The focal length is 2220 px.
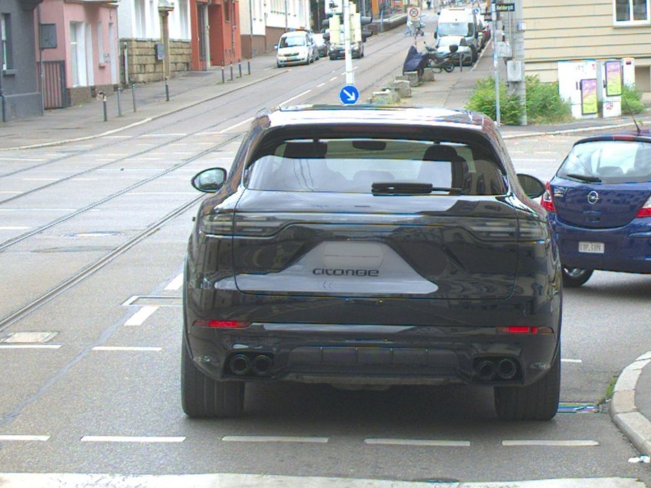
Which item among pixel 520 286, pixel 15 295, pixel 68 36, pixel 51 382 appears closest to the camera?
pixel 520 286

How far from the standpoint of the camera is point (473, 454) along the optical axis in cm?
1086

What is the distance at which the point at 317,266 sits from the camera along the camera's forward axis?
1037cm

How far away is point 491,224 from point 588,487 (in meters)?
1.46

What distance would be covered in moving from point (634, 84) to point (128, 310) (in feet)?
136

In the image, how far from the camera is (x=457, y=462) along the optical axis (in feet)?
35.1

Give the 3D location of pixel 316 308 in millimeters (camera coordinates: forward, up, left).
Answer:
(10514, -304, 42)

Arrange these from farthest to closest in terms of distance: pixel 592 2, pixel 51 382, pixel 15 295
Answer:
pixel 592 2, pixel 15 295, pixel 51 382

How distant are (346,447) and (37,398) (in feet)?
8.05

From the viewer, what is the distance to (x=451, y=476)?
1020 centimetres

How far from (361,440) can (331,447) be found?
0.76 ft

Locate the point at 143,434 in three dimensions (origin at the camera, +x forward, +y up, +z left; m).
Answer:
(11.36, -0.96, 0.92)

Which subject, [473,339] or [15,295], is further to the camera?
[15,295]

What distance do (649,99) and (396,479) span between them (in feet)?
161

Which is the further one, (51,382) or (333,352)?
(51,382)

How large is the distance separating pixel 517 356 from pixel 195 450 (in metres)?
1.61

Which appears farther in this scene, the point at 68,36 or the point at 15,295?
the point at 68,36

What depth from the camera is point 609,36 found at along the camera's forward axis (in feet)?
222

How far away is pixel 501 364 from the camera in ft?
34.7

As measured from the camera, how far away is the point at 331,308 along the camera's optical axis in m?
10.5

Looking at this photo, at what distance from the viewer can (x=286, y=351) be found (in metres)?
10.6

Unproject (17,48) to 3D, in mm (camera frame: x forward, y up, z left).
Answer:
(70013, 6102, 9700)

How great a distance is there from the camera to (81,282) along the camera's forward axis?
20.4 m
